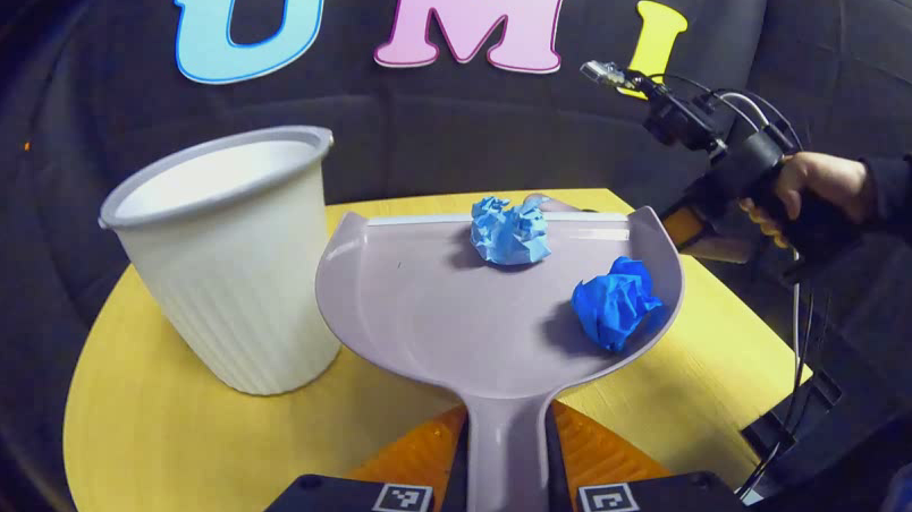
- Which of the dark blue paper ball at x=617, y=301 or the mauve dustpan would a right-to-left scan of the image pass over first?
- the dark blue paper ball
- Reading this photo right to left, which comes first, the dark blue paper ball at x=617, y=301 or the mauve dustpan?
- the dark blue paper ball
